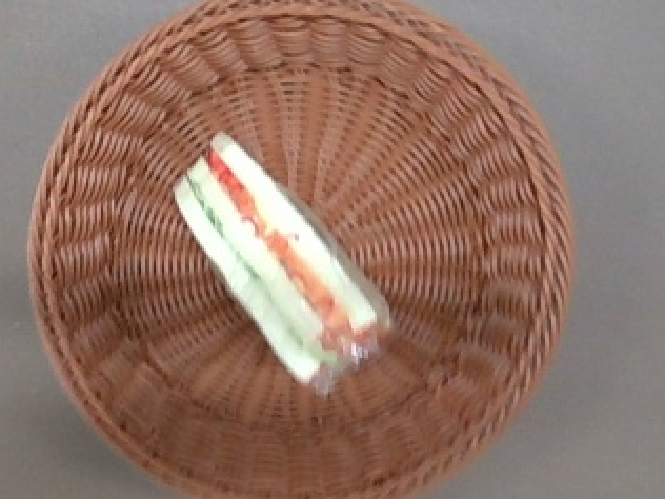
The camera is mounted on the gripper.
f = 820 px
Prompt: Give me the depth of the sandwich @ (278, 260).
Options: 32.4 inches | 15.6 inches
Response: 15.6 inches

Prompt: Estimate the round reddish-brown wicker basket @ (99, 234)'s real width, not how big it looks in the image.
Options: 5.9 inches | 11.4 inches | 1.6 inches | 3.1 inches
Response: 11.4 inches

Prompt: Tell me the distance between the camera and the round reddish-brown wicker basket @ (99, 234).
Options: 18.7 inches | 9.8 inches
Response: 18.7 inches

